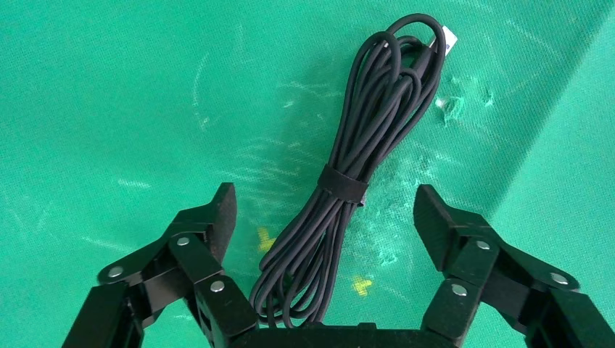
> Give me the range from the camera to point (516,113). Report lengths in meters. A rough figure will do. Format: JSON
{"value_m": 0.19}
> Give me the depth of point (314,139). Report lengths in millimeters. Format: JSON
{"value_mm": 192}
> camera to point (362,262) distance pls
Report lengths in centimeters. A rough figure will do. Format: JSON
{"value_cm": 21}
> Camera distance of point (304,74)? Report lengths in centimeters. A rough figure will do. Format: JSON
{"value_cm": 19}
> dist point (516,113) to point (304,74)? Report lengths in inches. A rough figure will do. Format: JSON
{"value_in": 5}
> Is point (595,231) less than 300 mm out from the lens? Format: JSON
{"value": true}
